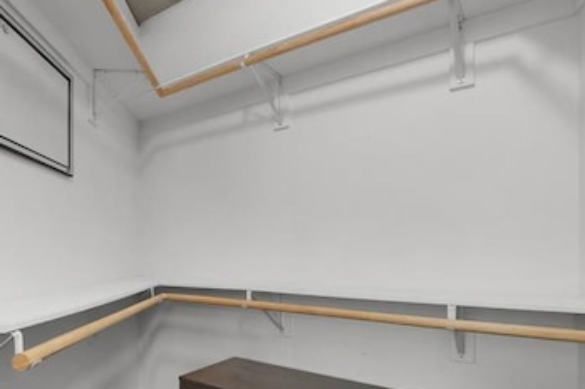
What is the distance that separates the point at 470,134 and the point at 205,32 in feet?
4.69

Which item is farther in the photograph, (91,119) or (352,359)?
(91,119)

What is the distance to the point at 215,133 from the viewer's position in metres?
2.32

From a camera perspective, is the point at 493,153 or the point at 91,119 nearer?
the point at 493,153

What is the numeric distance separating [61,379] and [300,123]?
1708 mm

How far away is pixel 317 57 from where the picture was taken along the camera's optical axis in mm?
1956

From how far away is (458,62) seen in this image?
1668 millimetres

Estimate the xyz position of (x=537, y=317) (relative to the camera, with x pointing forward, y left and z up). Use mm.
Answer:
(1353, -940, -489)

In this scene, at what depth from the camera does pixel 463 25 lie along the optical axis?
1.69m

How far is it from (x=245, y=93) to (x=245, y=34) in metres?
0.33

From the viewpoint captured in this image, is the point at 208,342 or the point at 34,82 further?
the point at 208,342

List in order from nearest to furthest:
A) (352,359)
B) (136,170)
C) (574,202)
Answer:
(574,202), (352,359), (136,170)

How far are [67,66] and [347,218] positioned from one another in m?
1.53

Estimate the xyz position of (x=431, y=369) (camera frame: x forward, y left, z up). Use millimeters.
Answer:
(1492, -611, -784)

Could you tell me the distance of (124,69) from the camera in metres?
2.08

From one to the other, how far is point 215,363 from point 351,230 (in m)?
1.15

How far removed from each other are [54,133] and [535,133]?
2.01 metres

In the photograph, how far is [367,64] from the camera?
6.24ft

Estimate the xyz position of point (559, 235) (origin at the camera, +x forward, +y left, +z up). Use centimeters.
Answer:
(139, -101, -18)

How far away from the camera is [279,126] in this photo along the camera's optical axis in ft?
6.86

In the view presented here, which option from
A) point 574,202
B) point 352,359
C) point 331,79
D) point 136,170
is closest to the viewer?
point 574,202

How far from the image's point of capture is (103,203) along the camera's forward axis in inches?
80.1

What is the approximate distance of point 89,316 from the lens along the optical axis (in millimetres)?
1711
